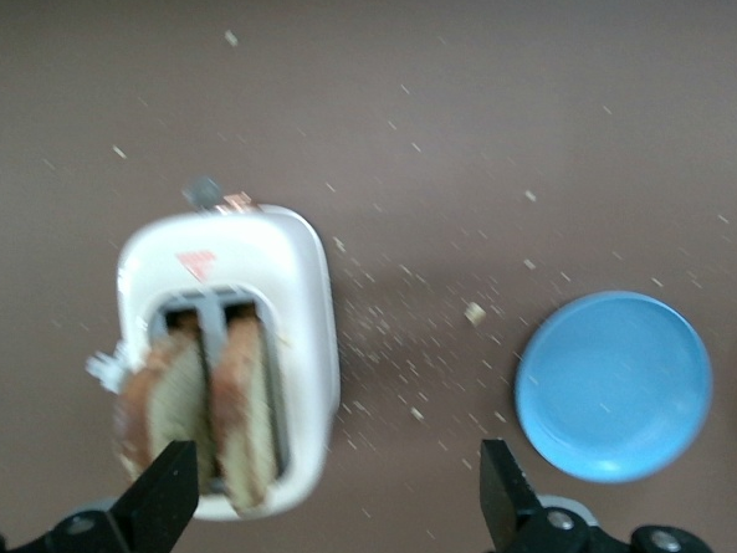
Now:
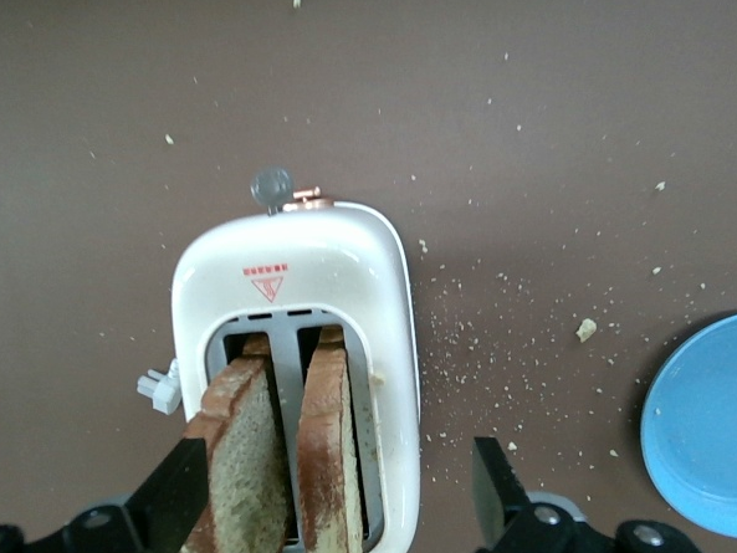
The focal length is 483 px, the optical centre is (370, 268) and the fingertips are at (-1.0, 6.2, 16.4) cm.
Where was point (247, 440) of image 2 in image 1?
[181, 389]
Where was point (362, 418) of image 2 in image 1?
[276, 376]
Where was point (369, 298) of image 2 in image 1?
[280, 280]
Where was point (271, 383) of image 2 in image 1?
[202, 350]
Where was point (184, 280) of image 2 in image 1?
[128, 266]
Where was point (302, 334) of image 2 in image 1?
[227, 310]
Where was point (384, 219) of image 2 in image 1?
[304, 221]
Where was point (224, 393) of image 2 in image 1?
[161, 350]
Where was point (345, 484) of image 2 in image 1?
[253, 415]
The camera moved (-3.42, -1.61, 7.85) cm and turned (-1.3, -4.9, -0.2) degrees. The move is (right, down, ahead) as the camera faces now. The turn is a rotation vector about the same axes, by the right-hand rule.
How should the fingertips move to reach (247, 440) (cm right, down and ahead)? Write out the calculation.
Same point in image 1: (181, 389)
Lens distortion: small
Without the rotation = (181, 389) rotated by (1.3, 4.9, 0.2) degrees = (228, 374)
Shift in y = 374 − 440 = -66 px
Pixels from centre = 374 − 268 = 106 px
Depth = (focal length × move down − pixels from centre × move ahead) / shift = (483 × (-1.61) − 106 × 7.85) / (-66) = (-777.63 − 832.1) / (-66) = -1609.73 / (-66) = 24.4 cm
Right of the camera = (x − centre x) × depth / focal length = (247 − 370) × 24.4 / 483 = -6.2 cm
Down from the camera = (y − centre y) × depth / focal length = (440 − 268) × 24.4 / 483 = 8.7 cm
Offset = (right, down, depth) − fingertips = (-6.2, 8.7, 24.4) − (-1.0, 6.2, 16.4) = (-5.2, 2.5, 8.0) cm
Would closing now pinch that exact spot? no
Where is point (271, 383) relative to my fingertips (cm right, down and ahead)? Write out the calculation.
Same point in image 1: (202, 350)
Lens distortion: small
Without the rotation = (202, 350) rotated by (1.3, 4.9, 0.2) degrees = (247, 336)
Shift in y = 336 − 383 = -47 px
Pixels from centre = 336 − 268 = 68 px
Depth = (focal length × move down − pixels from centre × move ahead) / shift = (483 × (-1.61) − 68 × 7.85) / (-47) = (-777.63 − 533.8) / (-47) = -1311.43 / (-47) = 27.9 cm
Right of the camera = (x − centre x) × depth / focal length = (271 − 370) × 27.9 / 483 = -5.7 cm
Down from the camera = (y − centre y) × depth / focal length = (383 − 268) × 27.9 / 483 = 6.6 cm
Offset = (right, down, depth) − fingertips = (-5.7, 6.6, 27.9) − (-1.0, 6.2, 16.4) = (-4.7, 0.4, 11.5) cm
Would closing now pinch that exact spot? no
